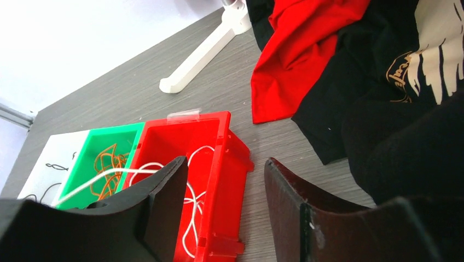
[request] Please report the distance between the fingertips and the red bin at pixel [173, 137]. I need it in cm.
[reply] 16.3
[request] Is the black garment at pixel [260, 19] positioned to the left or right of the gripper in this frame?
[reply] right
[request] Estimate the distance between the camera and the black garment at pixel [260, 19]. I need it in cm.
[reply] 39.2
